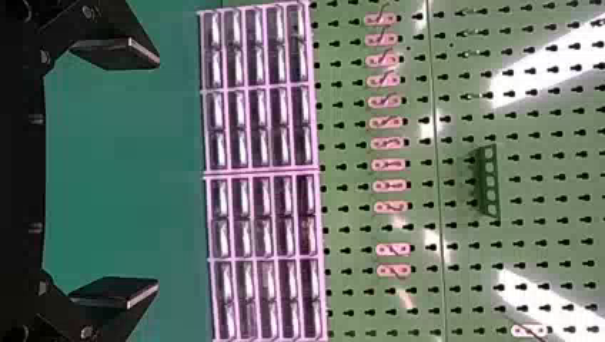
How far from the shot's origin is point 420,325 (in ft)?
2.348

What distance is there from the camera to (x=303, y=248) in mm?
589

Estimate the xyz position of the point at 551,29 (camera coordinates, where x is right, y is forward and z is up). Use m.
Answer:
(0.577, 0.710, 0.338)

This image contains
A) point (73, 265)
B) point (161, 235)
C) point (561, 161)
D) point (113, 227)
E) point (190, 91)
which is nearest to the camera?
point (73, 265)

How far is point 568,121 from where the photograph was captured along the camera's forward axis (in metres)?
0.696

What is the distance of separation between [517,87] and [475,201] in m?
0.281

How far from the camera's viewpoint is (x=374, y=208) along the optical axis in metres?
0.727

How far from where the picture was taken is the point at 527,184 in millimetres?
702

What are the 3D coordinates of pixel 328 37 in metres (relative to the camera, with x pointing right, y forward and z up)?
(0.060, 0.741, 0.329)

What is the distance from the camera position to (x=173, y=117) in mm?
505

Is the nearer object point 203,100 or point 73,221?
point 73,221

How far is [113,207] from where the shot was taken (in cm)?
36.0

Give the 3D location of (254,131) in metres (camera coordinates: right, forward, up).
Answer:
(-0.096, 0.601, 0.082)

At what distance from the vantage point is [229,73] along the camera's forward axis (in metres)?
0.604

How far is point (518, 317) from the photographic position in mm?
700

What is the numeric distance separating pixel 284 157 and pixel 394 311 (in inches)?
18.17

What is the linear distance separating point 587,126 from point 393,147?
0.438m

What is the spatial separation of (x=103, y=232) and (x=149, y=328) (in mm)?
158

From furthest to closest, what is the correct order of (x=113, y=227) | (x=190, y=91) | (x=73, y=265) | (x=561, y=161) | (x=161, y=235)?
(x=561, y=161), (x=190, y=91), (x=161, y=235), (x=113, y=227), (x=73, y=265)

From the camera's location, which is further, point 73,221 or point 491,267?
point 491,267

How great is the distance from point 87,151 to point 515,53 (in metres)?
0.857

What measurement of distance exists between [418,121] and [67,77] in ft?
2.155
